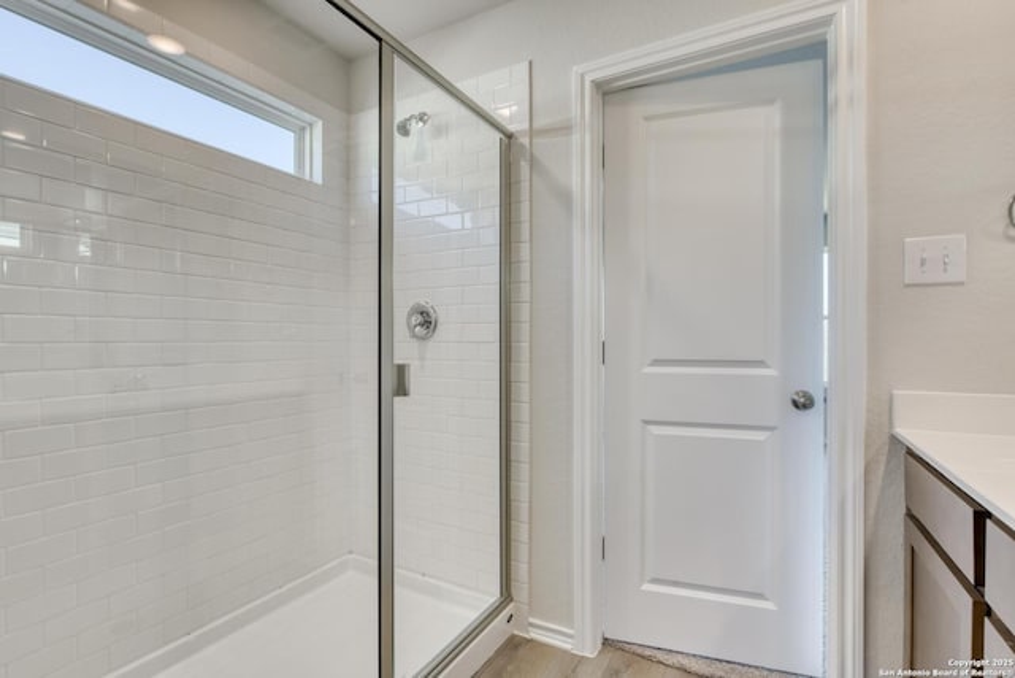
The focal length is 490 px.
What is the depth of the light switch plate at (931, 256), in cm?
127.7
